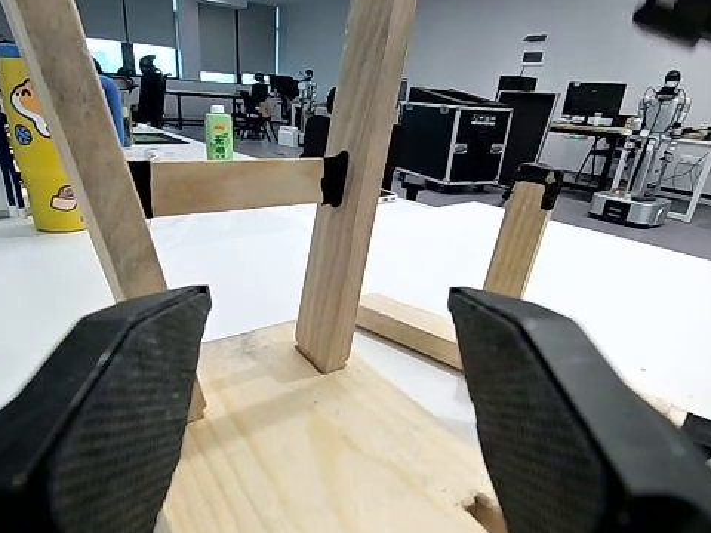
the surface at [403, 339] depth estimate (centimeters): 34.5
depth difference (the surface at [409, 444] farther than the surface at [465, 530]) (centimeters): 4.0
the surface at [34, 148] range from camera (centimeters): 49.1
